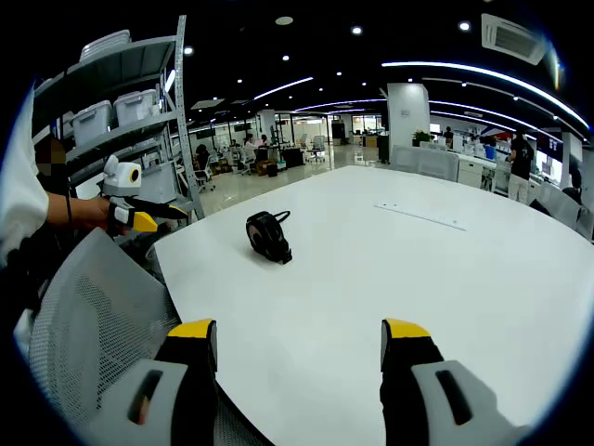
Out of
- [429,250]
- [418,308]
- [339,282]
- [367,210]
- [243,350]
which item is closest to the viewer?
[243,350]

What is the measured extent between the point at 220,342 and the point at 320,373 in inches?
5.38

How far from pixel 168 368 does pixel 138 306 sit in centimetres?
21.8

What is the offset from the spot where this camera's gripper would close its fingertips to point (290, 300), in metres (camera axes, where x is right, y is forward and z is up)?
(-0.018, 0.156, -0.044)

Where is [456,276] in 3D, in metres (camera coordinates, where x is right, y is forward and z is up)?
(0.277, 0.261, -0.082)

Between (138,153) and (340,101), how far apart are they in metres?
5.651

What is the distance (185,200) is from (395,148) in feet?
4.383

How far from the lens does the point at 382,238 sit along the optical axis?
0.405m

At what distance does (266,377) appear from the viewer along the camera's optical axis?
0.173 m

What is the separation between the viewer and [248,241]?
0.459 meters

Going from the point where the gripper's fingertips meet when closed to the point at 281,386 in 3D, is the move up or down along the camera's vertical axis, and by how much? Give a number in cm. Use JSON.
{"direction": "down", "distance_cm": 10.7}

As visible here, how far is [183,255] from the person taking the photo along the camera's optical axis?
1.405 ft

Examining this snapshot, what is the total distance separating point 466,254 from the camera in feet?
0.998

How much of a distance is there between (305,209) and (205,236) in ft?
1.003

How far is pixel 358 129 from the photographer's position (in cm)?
532.6

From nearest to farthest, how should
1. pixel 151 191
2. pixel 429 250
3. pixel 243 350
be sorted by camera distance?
1. pixel 243 350
2. pixel 429 250
3. pixel 151 191

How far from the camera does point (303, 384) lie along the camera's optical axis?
16.4 cm

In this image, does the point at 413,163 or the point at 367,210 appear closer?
the point at 367,210

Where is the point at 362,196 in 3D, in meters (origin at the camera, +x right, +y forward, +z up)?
(0.216, 0.651, 0.116)

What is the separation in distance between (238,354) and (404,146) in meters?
1.268

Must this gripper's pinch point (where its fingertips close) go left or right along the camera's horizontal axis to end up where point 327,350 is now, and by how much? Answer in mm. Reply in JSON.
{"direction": "right", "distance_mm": 28}

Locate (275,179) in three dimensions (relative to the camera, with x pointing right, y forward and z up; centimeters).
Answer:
(-53.4, 411.7, 108.0)

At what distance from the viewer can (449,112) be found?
13.969ft

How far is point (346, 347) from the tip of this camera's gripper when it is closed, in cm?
12.0

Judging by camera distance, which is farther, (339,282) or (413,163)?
(413,163)

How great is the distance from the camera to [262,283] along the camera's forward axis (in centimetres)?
32.2

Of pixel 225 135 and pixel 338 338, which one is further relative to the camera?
pixel 225 135
